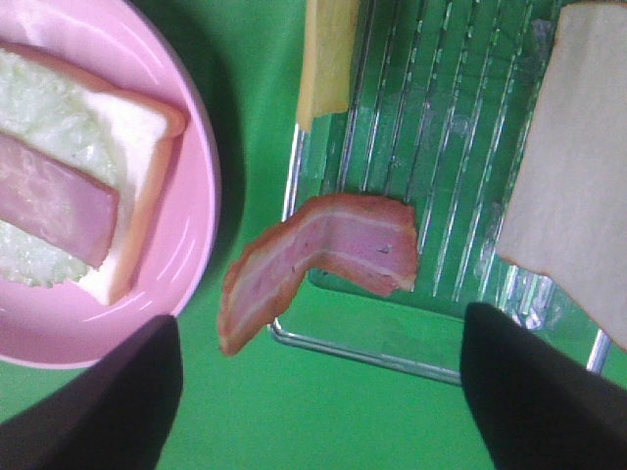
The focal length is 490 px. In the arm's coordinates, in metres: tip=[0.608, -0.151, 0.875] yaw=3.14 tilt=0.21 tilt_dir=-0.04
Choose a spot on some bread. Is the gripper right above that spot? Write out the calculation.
Bread: pixel (564, 225)
Going straight down, the gripper lands at: (363, 194)
Offset right in the picture ≈ 0.077 m
Offset up in the picture ≈ 0.007 m (measured parallel to the ground, though from here the point appears below the landing spot)
Picture right, in the arm's axes = (cos(yaw), sin(yaw)) = (cos(3.14), sin(3.14)) = (-1.000, 0.002)
Picture up, in the arm's axes = (-sin(yaw), cos(yaw)) = (-0.002, -1.000)
Move = offset right × picture right + offset up × picture up = 0.077 × (-1.000, 0.002) + 0.007 × (-0.002, -1.000) = (-0.077, -0.007) m
Goal = tip + move = (0.608, -0.151) + (-0.077, -0.007) = (0.531, -0.158) m
Distance to move = √((-0.077)² + (-0.007)²) = 0.077 m
Lined up (within 0.02 m)? 0.077 ≥ 0.02, so no
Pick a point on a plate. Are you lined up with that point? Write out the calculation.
Plate: pixel (53, 328)
Going straight down, the gripper lands at: (363, 194)
Offset right in the picture ≈ -0.167 m
Offset up in the picture ≈ -0.084 m
Picture right, in the arm's axes = (cos(yaw), sin(yaw)) = (cos(3.14), sin(3.14)) = (-1.000, 0.002)
Picture up, in the arm's axes = (-sin(yaw), cos(yaw)) = (-0.002, -1.000)
Move = offset right × picture right + offset up × picture up = -0.167 × (-1.000, 0.002) + (-0.084) × (-0.002, -1.000) = (0.167, 0.084) m
Goal = tip + move = (0.608, -0.151) + (0.167, 0.084) = (0.775, -0.067) m
Distance to move = √(0.167² + 0.084²) = 0.187 m
Lined up (within 0.02 m)? 0.187 ≥ 0.02, so no
